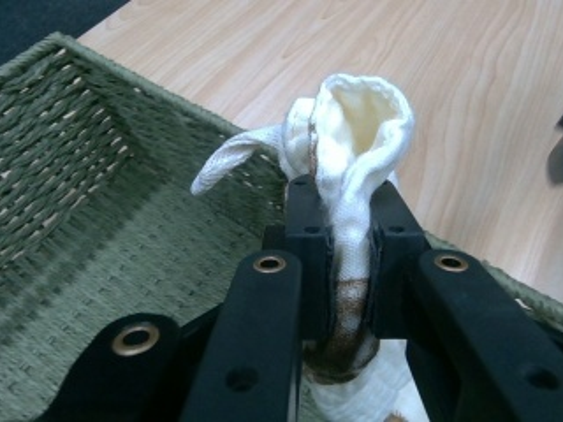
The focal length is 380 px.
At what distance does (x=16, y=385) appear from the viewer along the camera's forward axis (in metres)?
0.24

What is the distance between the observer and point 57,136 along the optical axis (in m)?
0.25

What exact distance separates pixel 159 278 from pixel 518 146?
0.32 m

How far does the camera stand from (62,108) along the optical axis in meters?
0.24

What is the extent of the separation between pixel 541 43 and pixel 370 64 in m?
0.20

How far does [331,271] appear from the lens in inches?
3.60

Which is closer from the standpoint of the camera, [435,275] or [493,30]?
[435,275]

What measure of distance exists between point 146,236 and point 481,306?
10.24 inches

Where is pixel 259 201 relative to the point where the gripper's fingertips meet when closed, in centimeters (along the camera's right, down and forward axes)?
(-3.1, -0.8, 11.9)

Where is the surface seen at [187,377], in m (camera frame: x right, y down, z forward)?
(-0.016, 0.028, 0.065)

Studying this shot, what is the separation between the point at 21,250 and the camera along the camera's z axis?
10.89 inches

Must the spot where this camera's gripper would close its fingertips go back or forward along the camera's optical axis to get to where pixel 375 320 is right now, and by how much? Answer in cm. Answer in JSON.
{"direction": "back", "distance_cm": 2.2}

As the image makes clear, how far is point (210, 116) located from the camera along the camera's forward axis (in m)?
0.19

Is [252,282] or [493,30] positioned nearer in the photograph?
[252,282]

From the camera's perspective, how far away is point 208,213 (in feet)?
0.96

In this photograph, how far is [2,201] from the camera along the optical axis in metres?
0.24

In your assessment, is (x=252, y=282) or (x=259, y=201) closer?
(x=252, y=282)

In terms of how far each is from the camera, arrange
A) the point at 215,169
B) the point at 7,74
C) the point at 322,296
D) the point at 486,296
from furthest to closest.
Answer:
the point at 7,74
the point at 215,169
the point at 322,296
the point at 486,296

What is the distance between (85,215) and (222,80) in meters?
0.17

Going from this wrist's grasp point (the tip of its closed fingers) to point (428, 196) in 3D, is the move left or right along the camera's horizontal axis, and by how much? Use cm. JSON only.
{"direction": "right", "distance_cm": 10.2}

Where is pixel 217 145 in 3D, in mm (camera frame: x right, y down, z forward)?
(-33, -34, 202)

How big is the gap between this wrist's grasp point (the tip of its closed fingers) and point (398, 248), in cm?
2.9

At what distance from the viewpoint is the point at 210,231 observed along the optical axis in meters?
0.29

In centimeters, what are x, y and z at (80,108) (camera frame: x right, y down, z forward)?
(-12.7, -6.5, 25.1)

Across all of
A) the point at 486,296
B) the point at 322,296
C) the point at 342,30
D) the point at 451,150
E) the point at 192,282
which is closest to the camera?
the point at 486,296

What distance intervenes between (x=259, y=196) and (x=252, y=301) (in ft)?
0.52

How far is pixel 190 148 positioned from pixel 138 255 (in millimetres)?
98
